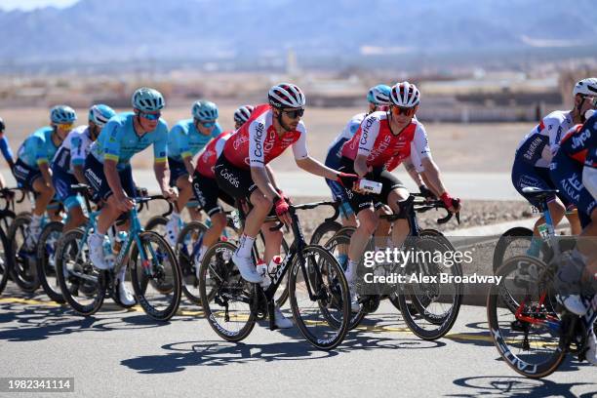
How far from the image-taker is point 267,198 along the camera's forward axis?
54.2ft

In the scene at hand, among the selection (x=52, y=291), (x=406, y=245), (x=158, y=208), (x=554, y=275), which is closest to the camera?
(x=554, y=275)

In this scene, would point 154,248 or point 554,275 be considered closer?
point 554,275

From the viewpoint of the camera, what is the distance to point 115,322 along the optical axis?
1945cm

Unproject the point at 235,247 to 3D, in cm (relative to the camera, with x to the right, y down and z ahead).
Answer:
(-53, 40, 1736)

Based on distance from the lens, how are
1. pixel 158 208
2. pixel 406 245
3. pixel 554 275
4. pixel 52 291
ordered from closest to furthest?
pixel 554 275, pixel 406 245, pixel 52 291, pixel 158 208

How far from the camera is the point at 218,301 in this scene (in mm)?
17609

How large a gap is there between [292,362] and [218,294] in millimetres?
2160

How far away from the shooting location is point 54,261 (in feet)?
71.0

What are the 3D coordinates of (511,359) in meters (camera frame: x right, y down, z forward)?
(1.46, 1.10, 14.14)

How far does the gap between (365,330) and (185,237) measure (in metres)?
4.52

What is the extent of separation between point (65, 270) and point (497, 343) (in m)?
7.28

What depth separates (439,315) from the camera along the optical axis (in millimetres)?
16672

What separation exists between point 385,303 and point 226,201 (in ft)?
6.13

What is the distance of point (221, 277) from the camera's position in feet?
58.0

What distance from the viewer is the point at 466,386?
45.4 feet

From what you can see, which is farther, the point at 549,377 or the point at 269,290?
the point at 269,290

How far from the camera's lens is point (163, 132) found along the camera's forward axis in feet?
67.1

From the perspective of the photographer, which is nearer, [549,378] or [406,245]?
[549,378]

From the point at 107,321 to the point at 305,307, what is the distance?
327 centimetres

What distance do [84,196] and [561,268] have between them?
847 cm

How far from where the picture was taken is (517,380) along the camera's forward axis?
46.1ft

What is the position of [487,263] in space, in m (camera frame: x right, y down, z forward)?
(1.92, 0.66, 21.09)
